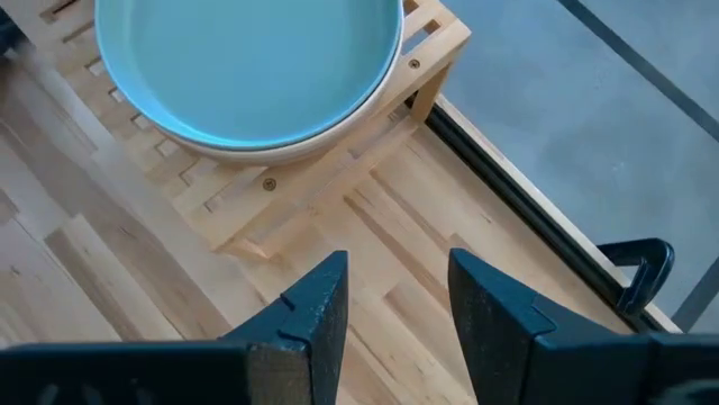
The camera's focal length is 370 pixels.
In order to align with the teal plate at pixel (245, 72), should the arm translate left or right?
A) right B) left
B) left

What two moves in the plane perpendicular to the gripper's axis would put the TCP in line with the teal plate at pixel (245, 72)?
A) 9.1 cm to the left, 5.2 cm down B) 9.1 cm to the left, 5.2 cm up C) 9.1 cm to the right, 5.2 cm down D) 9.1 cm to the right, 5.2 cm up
B) 9.1 cm to the left, 5.2 cm up

